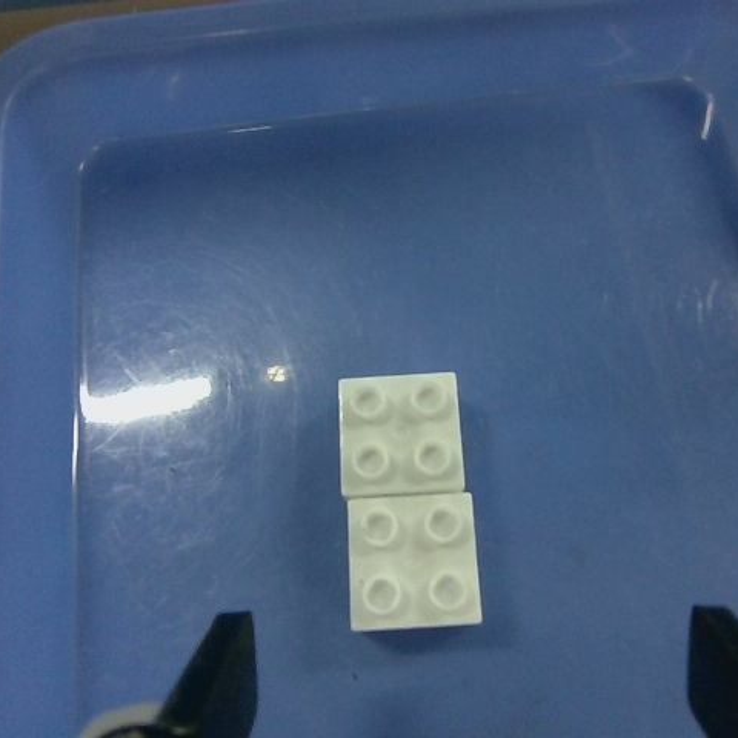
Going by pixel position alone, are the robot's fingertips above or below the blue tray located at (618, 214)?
below

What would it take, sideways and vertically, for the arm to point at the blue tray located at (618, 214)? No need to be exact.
right by 2 inches; up by 4 inches

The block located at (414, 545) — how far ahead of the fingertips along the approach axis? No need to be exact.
1 inch

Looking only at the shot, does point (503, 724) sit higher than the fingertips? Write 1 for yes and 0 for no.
0

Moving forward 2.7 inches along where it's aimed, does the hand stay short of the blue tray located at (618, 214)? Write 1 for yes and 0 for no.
1

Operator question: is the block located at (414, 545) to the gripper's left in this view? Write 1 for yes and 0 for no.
1

